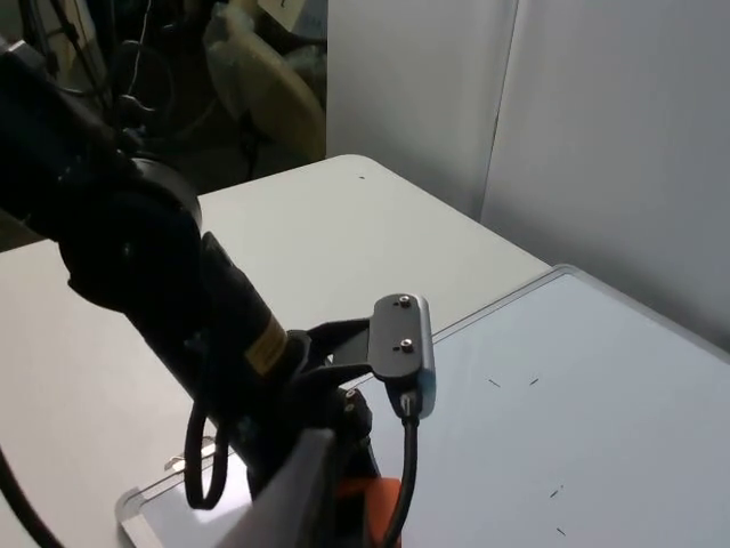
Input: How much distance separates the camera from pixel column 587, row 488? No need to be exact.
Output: 60 centimeters
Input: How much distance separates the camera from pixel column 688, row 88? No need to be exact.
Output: 72 centimeters
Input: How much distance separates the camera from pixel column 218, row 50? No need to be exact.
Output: 216 centimeters
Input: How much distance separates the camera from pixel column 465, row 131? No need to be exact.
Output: 100 centimeters
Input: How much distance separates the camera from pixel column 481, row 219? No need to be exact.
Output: 104 centimeters
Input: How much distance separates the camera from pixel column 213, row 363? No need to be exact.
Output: 31 centimeters
